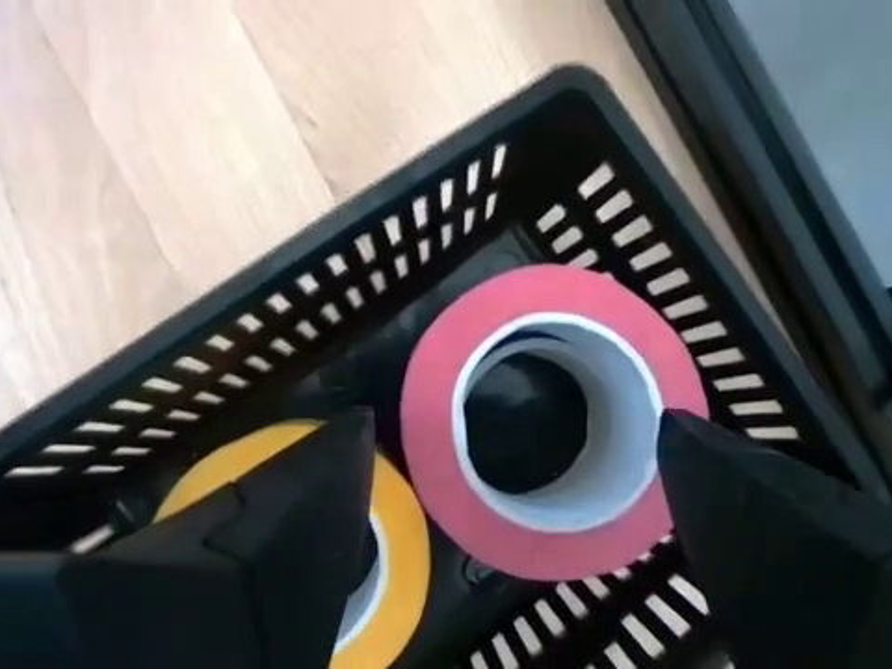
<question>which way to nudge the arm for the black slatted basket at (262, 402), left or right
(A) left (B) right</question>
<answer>A</answer>
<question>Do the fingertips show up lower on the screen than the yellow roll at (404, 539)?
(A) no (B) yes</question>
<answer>A</answer>
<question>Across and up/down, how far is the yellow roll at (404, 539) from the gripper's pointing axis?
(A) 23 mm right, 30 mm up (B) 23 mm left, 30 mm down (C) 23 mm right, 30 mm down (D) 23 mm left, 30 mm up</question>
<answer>B</answer>
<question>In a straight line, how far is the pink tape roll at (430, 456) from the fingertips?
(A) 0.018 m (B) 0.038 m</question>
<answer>A</answer>
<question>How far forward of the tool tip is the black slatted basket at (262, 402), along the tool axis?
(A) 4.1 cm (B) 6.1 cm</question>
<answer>A</answer>
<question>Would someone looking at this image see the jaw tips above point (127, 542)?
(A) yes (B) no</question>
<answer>A</answer>
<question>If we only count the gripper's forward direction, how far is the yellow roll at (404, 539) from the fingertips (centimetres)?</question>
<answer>0.8 cm</answer>
